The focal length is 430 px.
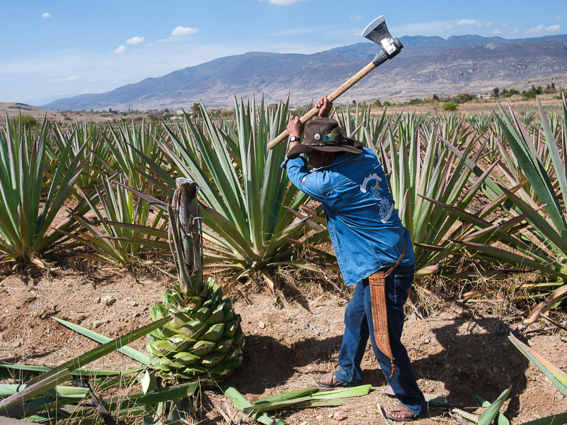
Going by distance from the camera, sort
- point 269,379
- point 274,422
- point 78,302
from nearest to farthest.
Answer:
point 274,422 → point 269,379 → point 78,302

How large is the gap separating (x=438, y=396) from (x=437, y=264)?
82cm

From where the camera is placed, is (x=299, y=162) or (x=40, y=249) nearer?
(x=299, y=162)

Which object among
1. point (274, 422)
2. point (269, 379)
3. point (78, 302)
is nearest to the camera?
point (274, 422)

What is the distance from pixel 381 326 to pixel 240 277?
146 centimetres

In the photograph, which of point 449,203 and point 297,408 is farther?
point 449,203

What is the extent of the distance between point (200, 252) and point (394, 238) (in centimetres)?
98

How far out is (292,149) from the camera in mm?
2113

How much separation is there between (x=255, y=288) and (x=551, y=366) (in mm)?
2075

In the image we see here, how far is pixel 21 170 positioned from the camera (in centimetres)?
359

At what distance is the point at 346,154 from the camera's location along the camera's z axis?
6.81ft

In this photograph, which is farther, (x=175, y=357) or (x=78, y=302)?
(x=78, y=302)

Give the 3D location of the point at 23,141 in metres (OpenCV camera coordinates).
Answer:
(-2.11, -0.58, 3.51)

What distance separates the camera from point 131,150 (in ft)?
17.5

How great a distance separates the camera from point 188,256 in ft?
6.96

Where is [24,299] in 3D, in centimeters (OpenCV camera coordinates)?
(-190, 64, 316)

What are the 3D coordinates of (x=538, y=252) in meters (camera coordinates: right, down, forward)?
(1.85, 0.29, 3.05)

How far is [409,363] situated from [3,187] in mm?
3374

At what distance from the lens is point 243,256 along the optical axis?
3184 mm

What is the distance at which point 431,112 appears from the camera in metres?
32.9

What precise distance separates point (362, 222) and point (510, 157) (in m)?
3.11

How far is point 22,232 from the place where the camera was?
3538mm

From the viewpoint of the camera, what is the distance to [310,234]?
3.32m
